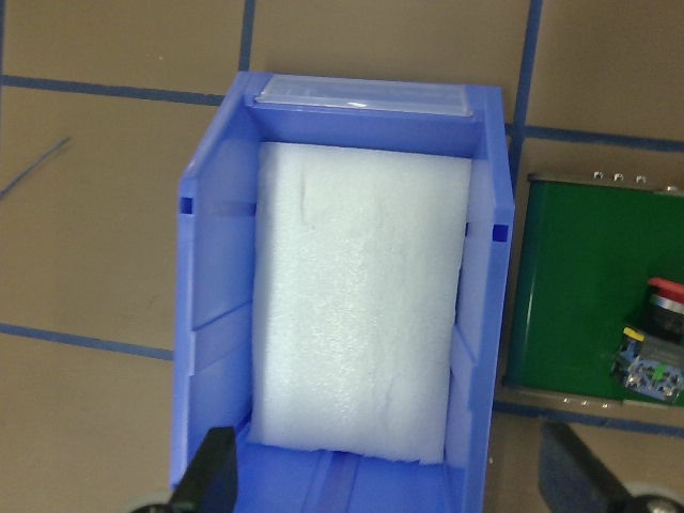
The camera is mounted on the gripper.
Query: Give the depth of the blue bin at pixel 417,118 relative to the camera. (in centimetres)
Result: 36.3cm
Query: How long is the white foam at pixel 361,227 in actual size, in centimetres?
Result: 25.7cm
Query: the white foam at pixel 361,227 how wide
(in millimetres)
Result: 167mm
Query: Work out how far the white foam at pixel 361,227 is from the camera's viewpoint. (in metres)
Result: 0.412m
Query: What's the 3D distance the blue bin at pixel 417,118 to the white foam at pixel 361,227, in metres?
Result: 0.099m
